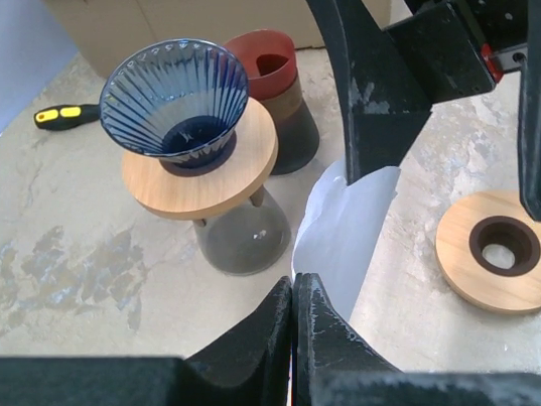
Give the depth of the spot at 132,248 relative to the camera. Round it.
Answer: 19 inches
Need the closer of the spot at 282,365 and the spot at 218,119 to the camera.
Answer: the spot at 282,365
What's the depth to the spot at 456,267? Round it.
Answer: 14 inches
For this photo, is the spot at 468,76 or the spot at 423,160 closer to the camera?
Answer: the spot at 468,76
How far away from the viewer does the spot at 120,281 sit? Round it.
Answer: 18 inches
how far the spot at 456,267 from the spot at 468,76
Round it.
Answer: 8 inches
